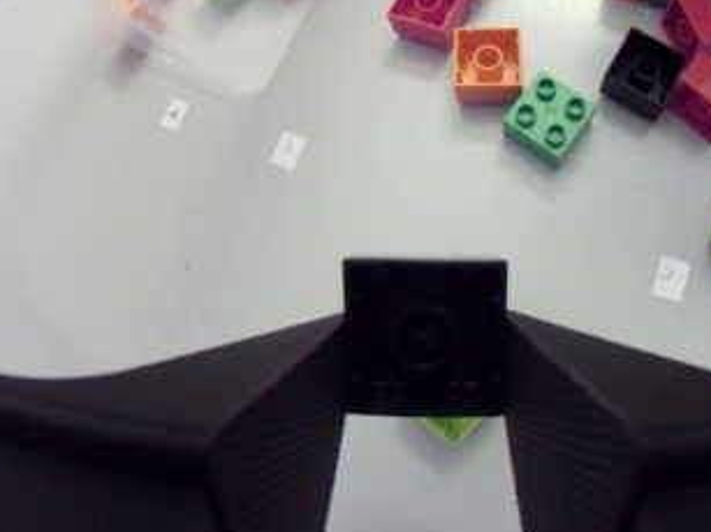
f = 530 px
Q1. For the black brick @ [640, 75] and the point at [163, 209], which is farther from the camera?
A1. I'd go with the point at [163, 209].

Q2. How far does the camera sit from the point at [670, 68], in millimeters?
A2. It's about 201 millimeters away.

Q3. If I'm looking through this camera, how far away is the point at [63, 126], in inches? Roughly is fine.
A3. Somewhere near 13 inches.

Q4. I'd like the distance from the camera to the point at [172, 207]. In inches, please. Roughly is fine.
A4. Close to 11 inches.

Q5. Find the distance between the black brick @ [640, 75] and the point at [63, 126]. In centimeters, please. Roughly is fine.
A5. Roughly 36 centimeters.

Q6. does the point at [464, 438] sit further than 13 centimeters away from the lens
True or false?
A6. true

